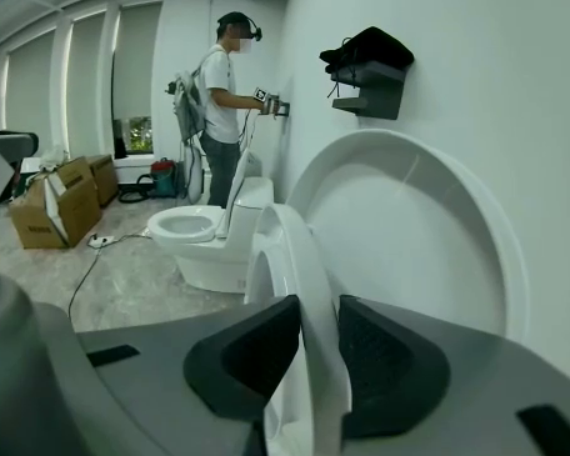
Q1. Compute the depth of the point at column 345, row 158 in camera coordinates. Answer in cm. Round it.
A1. 20 cm

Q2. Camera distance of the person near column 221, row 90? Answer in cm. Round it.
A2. 93 cm

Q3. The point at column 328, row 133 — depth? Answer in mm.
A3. 617 mm

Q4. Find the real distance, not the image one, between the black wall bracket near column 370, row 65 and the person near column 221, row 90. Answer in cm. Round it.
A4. 101 cm

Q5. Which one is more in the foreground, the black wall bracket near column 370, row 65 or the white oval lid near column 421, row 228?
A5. the white oval lid

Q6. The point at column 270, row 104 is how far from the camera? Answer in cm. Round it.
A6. 109 cm

